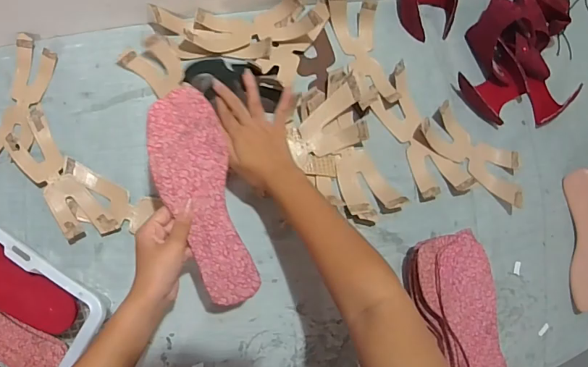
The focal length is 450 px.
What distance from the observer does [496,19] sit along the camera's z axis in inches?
25.97

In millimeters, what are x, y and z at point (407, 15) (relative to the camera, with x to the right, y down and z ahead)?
(196, -258, 675)

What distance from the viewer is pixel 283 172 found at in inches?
20.34

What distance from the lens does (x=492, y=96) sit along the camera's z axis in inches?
27.70

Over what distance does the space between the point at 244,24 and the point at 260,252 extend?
34.2 cm

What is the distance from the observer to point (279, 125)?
1.844ft

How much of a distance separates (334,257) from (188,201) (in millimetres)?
167

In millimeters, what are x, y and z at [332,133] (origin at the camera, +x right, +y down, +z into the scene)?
(57, -70, 648)

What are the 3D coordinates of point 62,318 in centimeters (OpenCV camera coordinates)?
(-24.7, 16.3, 44.1)

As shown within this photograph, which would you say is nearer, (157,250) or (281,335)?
(157,250)

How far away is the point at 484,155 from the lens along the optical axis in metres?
0.686

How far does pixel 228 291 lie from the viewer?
491mm

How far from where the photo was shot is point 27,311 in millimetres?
427

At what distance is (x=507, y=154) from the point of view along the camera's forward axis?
67.3 centimetres

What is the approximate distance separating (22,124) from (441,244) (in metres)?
0.635

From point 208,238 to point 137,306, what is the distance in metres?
0.110

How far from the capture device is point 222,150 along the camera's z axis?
482 mm

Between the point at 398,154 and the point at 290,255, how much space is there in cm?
21.9

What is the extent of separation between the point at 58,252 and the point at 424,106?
59.6cm
